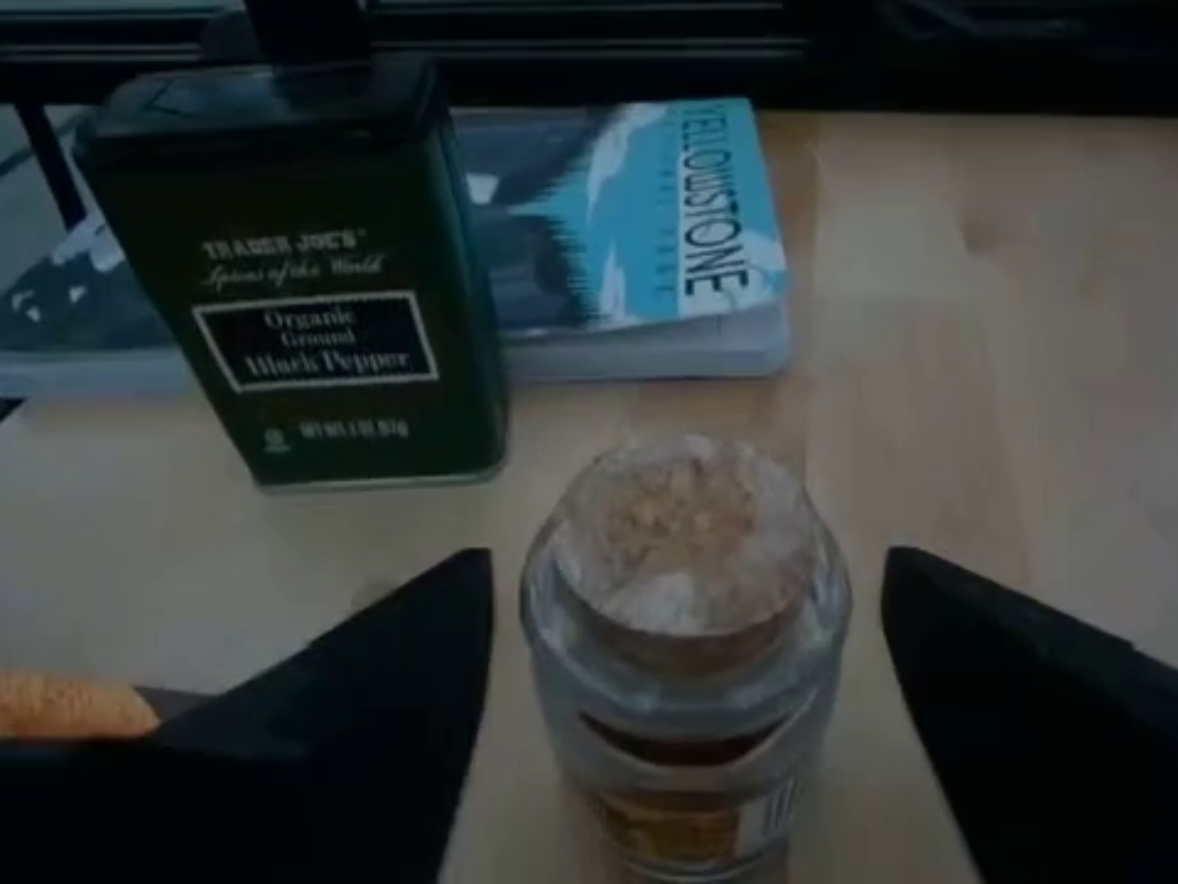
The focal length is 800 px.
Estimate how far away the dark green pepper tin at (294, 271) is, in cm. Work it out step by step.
Actual size ≈ 8.4 cm
Edges: (247, 68), (343, 482)
Size in the image = √((343 - 247)² + (482 - 68)²) = 425 px
Distance = focal length × actual size / size in the image = 800 × 8.4 / 425 = 15.8 cm
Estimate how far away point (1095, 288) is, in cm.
21.3
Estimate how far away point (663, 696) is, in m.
0.084
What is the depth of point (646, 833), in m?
0.104
